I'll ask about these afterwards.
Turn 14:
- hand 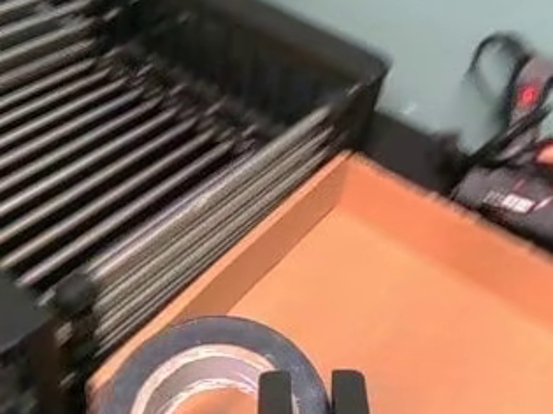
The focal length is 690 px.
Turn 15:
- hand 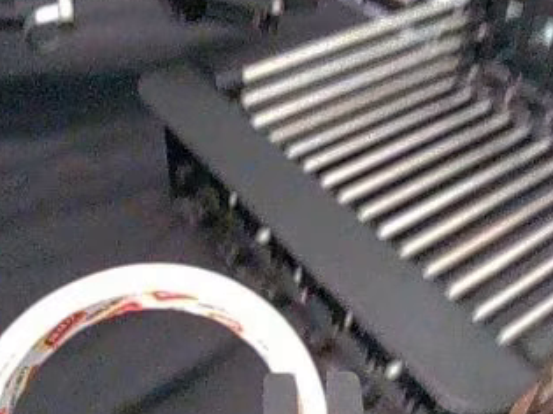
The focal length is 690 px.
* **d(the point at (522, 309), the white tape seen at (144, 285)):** 20.8 cm
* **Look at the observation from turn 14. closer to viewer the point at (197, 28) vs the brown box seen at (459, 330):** The brown box seen at (459, 330)
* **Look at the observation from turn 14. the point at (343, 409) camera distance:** 16.7 cm
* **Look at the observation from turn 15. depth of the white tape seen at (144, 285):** 19.1 cm
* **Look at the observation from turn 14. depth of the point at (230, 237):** 34.8 cm
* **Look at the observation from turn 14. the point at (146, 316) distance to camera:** 30.4 cm
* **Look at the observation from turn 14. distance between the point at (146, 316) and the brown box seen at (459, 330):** 16.5 cm
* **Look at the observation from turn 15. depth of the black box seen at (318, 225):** 25.3 cm
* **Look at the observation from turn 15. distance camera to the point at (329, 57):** 38.4 cm
